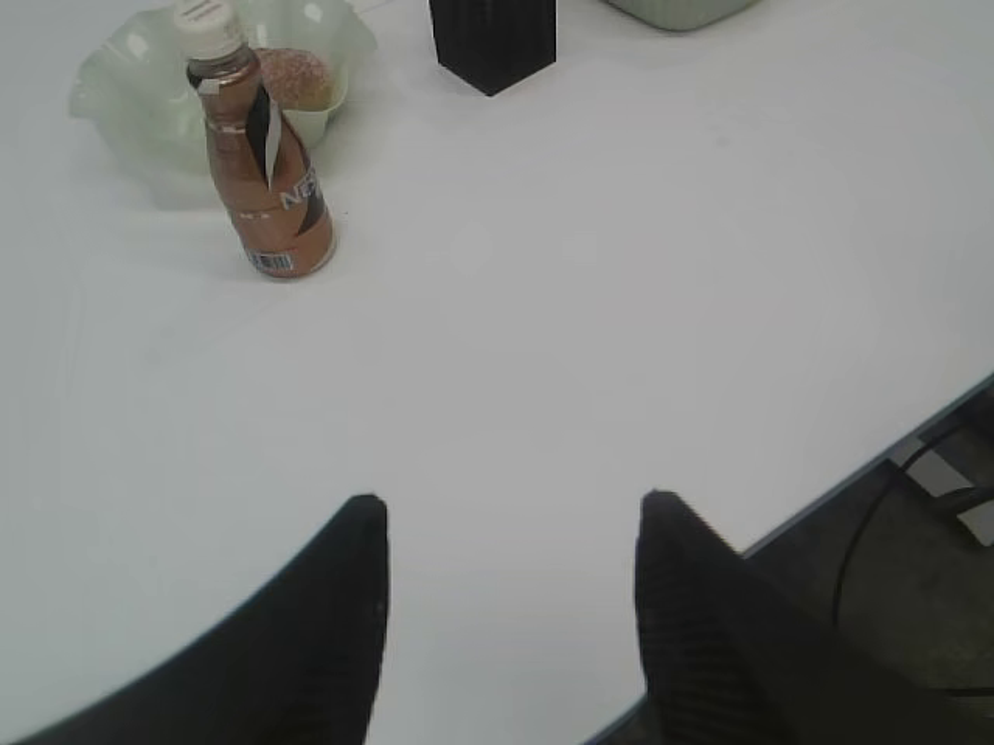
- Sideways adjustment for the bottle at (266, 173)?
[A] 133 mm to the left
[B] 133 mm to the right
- A
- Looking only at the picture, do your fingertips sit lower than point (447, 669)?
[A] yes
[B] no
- B
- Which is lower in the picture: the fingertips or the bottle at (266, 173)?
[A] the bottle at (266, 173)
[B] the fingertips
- B
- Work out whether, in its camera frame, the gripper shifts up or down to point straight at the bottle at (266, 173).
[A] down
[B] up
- B
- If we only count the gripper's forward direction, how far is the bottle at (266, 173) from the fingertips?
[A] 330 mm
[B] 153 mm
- A
